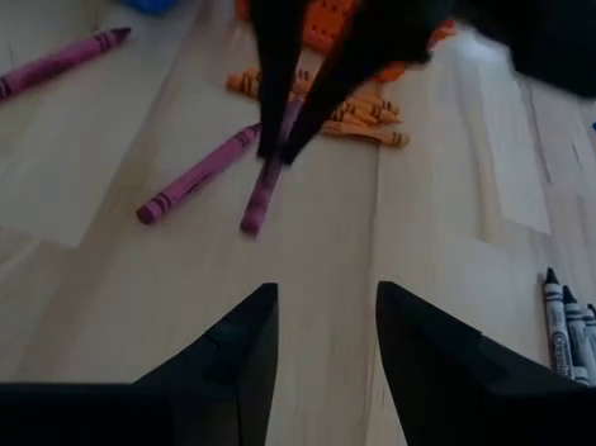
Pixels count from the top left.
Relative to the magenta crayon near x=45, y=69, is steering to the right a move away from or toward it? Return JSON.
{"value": "away from"}

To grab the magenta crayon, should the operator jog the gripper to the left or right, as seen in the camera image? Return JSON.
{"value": "left"}

